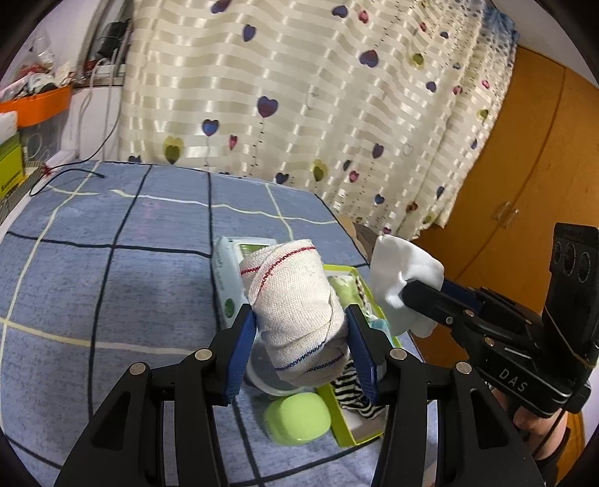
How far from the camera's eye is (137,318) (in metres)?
0.220

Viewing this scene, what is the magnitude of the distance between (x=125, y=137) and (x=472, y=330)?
69.0cm

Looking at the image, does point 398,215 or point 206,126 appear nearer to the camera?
point 206,126

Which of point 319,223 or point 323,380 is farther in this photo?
point 319,223

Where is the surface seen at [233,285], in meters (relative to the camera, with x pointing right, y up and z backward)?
(-0.077, -0.041, -0.268)

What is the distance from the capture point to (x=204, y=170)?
22.22 inches

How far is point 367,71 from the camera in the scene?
511 millimetres

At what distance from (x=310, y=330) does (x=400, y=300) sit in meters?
0.075

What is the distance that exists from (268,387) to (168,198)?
1.325 feet

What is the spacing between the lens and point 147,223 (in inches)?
13.24

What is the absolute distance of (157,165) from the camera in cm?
47.7

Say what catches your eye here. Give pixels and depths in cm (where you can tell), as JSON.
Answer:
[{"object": "orange wardrobe", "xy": [524, 169]}, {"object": "rolled white cloth", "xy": [296, 304], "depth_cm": 10.3}, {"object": "green plastic lid", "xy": [298, 418], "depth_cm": 16.6}, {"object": "blue checked bedspread", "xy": [112, 292], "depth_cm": 22.3}, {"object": "wipes pack", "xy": [228, 277], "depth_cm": 27.9}, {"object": "heart-patterned curtain", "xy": [300, 94], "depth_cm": 52.9}]

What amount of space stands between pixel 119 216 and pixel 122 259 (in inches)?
4.23

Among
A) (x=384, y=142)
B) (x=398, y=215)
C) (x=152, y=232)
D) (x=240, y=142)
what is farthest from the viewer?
(x=398, y=215)

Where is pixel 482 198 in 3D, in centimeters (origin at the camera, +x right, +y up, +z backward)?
(81.7, 23.6, -76.1)

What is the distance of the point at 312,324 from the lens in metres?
0.100

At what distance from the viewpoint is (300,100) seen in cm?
54.1

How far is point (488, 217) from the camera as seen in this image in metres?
0.737
